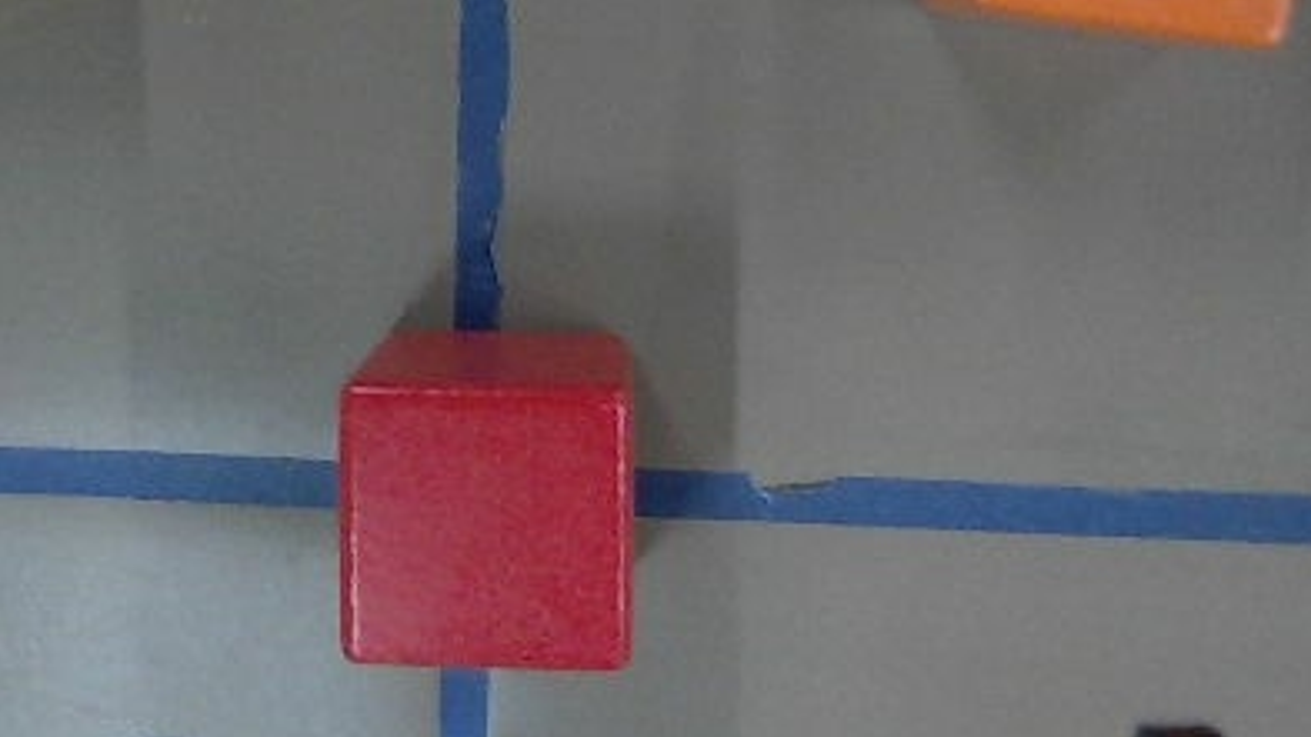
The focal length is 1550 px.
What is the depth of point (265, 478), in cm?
30.9
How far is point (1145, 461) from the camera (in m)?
0.298
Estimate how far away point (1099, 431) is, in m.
0.298
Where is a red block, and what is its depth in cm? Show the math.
Position in the image: (485, 441)
Opposite edges: (341, 501), (632, 501)
Span in the image = 632 - 341 = 291 px
True span ≈ 4.8 cm
Distance from the camera = focal length * true span / span in the image = 1550 * 4.8 / 291 = 25.6 cm
